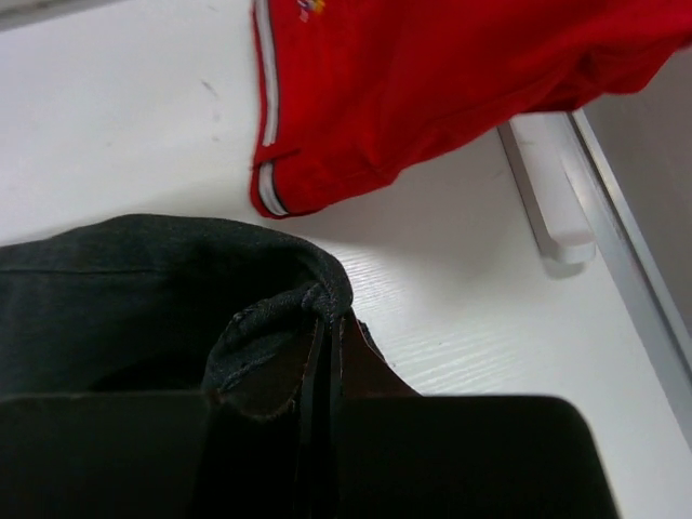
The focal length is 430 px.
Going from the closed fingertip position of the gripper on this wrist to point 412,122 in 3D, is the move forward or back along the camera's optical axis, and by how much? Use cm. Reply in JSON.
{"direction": "forward", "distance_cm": 5.4}

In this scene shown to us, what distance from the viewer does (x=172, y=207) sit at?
0.35 m

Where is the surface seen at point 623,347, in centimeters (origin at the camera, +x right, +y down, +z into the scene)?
(20.2, 6.2, 31.1)

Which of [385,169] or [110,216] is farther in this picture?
[110,216]

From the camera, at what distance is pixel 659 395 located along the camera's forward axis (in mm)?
303

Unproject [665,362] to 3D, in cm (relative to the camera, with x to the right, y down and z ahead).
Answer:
(23.4, 7.4, 31.2)

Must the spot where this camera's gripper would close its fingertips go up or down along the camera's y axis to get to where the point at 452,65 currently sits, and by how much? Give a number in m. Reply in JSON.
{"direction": "up", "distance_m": 0.097}

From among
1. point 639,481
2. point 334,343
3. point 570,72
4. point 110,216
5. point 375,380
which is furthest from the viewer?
point 110,216

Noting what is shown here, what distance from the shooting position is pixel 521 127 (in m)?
0.34

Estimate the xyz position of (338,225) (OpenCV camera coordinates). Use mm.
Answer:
(-7, -29, 339)

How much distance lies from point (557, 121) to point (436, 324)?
20.5 centimetres

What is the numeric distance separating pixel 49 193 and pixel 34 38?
0.529 feet

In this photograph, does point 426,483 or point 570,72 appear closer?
point 426,483

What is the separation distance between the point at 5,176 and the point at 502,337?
16.74 inches

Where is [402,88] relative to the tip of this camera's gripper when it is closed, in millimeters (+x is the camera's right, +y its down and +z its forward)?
(30, -100, 47)

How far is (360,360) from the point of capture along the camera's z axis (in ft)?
0.32

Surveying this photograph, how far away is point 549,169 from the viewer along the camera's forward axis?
0.33m

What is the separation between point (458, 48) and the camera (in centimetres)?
16.4

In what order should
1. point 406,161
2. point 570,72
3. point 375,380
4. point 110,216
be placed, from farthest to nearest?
point 110,216, point 406,161, point 570,72, point 375,380

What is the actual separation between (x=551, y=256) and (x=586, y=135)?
0.395 ft

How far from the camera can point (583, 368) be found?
308 millimetres

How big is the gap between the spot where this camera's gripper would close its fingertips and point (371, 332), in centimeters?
17.3

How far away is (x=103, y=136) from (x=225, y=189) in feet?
0.40

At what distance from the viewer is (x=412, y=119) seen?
0.20 metres

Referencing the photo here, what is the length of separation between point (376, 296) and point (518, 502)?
0.29m

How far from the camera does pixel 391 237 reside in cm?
33.6

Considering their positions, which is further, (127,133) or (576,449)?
(127,133)
